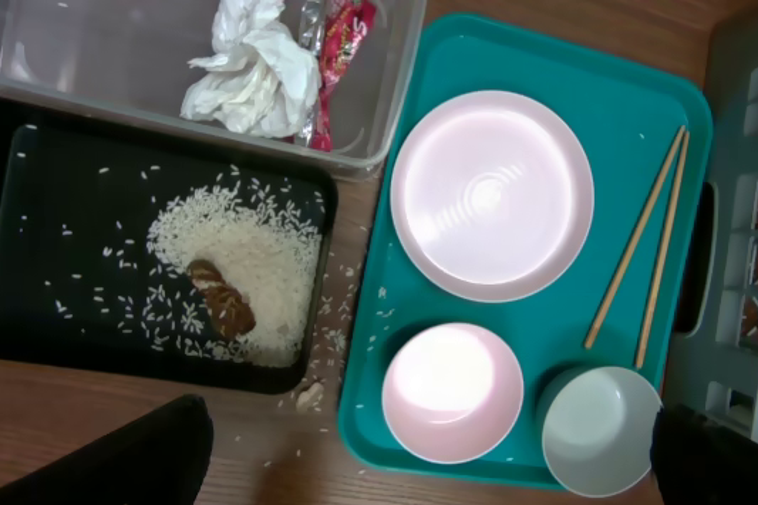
Question: which closer to fingertip, the smooth round pale-pink plate seen at (x=491, y=179) or the pegged grey plastic rack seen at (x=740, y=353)
Answer: The smooth round pale-pink plate.

Question: how much further does the gripper need to advance to be level with the bowl seen at (x=452, y=389)
Answer: 25.8 cm.

Question: How far apart sideways are the gripper tips and the bowl seen at (x=452, y=389), and in what direction?
Answer: Right by 1.8 cm.

